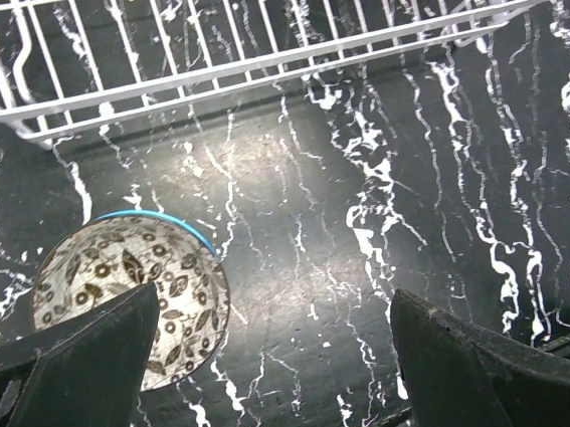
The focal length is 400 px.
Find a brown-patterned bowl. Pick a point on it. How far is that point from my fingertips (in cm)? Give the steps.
Where the fingertips would meet: pixel (272, 294), depth ~ 14.9 cm
Brown-patterned bowl: pixel (120, 251), depth ~ 27.3 cm
Ahead = object depth - fingertip depth = 27.3 - 14.9 = 12.4 cm
Right of the fingertips ~ -10.7 cm
Down from the fingertips ~ -1.3 cm
Distance = sqrt(ahead**2 + right**2 + down**2) = sqrt(12.4**2 + (-10.7)**2 + (-1.3)**2) = 16.4 cm
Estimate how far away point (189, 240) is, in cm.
27.1
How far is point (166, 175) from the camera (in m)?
0.328
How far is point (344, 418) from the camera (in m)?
0.383
